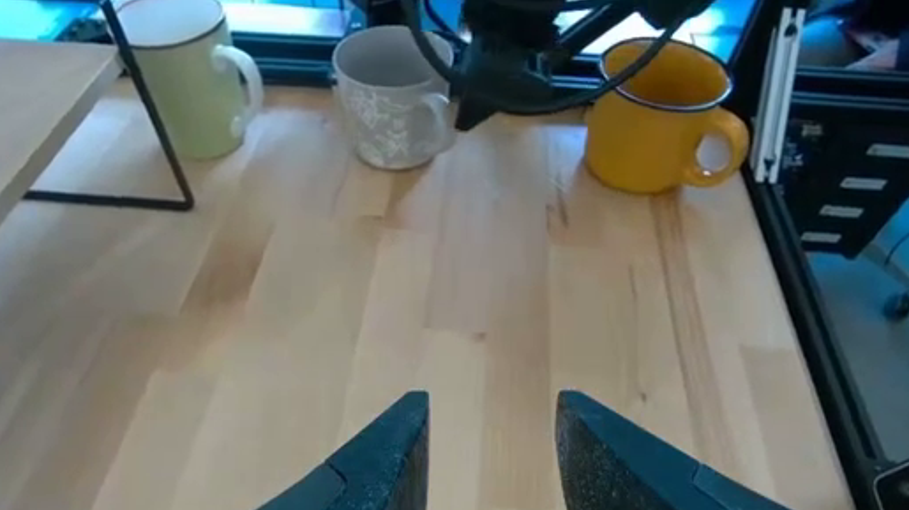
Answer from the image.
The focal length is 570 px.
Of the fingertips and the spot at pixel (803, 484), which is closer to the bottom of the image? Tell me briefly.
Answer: The spot at pixel (803, 484) is nearer the bottom of the image than the fingertips.
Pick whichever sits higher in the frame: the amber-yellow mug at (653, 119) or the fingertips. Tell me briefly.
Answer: The amber-yellow mug at (653, 119) is higher in the frame.
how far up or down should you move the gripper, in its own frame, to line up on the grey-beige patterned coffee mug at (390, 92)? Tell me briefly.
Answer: Go 0.066 metres up.
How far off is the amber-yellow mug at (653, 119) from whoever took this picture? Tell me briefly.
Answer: Looks like 0.467 metres.
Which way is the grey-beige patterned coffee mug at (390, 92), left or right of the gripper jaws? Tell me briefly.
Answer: Going by the photo, left.
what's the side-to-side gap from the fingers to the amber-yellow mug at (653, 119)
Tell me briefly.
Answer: From here, 0.166 metres right.
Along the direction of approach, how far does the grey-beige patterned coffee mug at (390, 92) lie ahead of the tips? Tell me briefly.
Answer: About 0.408 metres along the axis.
